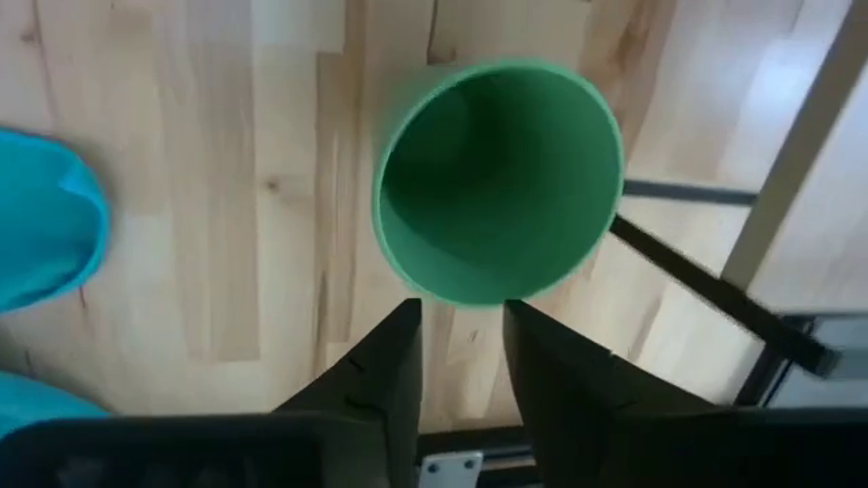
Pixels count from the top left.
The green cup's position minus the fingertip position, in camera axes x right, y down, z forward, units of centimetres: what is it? (2.5, -5.2, 12.2)
